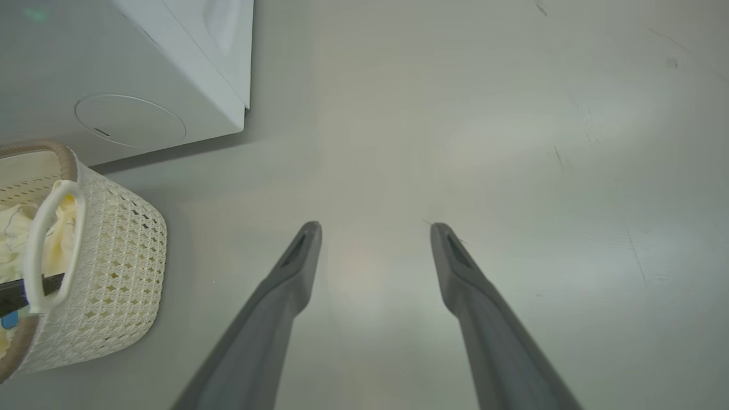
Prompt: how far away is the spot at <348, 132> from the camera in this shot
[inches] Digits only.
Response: 15.5

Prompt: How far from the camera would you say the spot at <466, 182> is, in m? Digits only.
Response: 0.354

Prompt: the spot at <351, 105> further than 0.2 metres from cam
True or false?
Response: True.

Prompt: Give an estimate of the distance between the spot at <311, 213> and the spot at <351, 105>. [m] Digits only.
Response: 0.171

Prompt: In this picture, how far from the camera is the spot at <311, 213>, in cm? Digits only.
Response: 36.5

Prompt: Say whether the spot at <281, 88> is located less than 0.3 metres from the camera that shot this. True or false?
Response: False.

